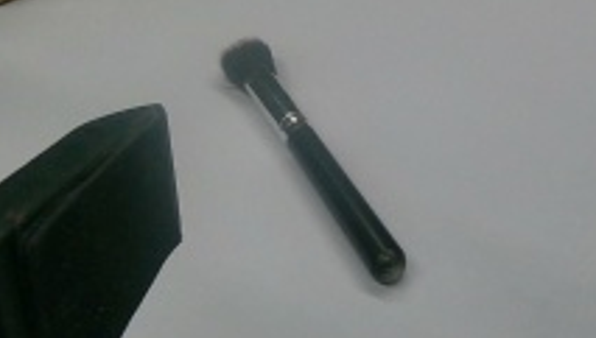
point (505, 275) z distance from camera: 17.9cm
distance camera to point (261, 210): 21.6cm
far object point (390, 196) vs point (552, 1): Point (552, 1)
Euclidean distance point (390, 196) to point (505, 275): 5.0cm
